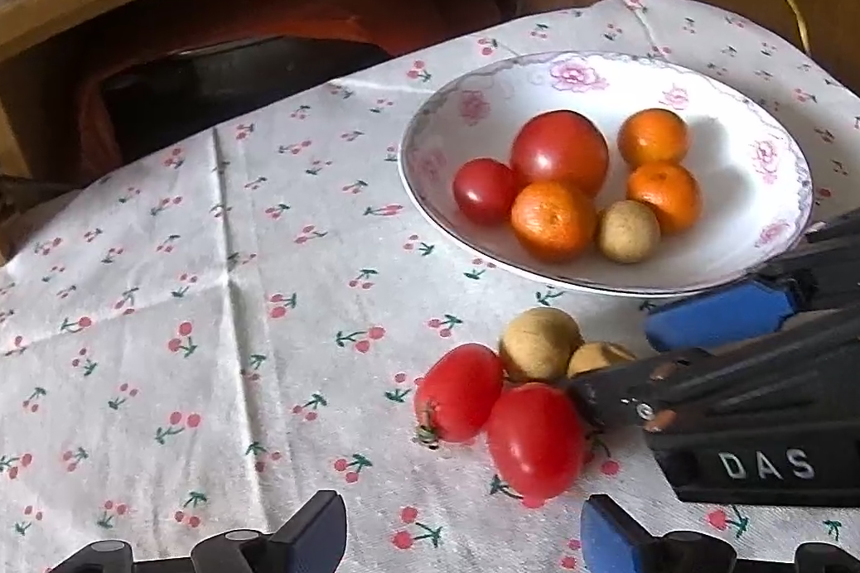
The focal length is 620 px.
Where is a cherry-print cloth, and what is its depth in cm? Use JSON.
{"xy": [209, 340], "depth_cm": 23.9}
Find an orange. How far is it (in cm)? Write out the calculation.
Location: (553, 221)
Edge pixels: (510, 221), (596, 221)
Size in the image = 596 − 510 = 86 px
Actual size ≈ 3.3 cm
Distance from the camera = focal length × actual size / size in the image = 620 × 3.3 / 86 = 23.8 cm
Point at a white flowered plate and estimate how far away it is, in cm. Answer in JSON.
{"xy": [751, 172], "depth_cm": 26.3}
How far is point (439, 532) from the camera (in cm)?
18.7
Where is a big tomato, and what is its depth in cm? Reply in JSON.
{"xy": [558, 146], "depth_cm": 23.8}
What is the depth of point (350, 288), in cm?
25.3
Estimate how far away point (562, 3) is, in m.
0.420
